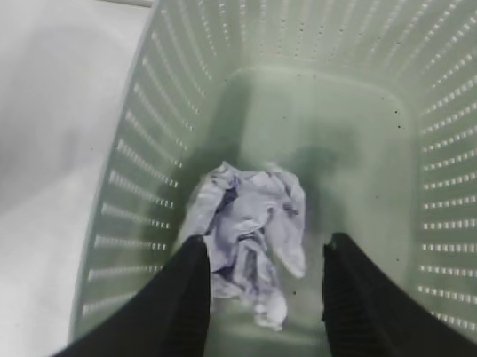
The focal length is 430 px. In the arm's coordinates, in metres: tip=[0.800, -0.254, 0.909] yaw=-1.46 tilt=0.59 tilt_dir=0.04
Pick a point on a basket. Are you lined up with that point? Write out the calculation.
Basket: at (393, 88)
Where the gripper would land: (255, 239)
Offset right in the picture ≈ 0.081 m
Offset up in the picture ≈ 0.083 m
Picture right, in the arm's axes = (cos(yaw), sin(yaw)) = (cos(-1.46), sin(-1.46)) = (0.111, -0.994)
Picture up, in the arm's axes = (-sin(yaw), cos(yaw)) = (0.994, 0.111)
Move = offset right × picture right + offset up × picture up = 0.081 × (0.111, -0.994) + 0.083 × (0.994, 0.111) = (0.091, -0.071) m
Goal = tip + move = (0.800, -0.254) + (0.091, -0.071) = (0.891, -0.325) m
Distance to move = √(0.091² + (-0.071)²) = 0.115 m
Lined up (within 0.02 m)? 0.115 ≥ 0.02, so no
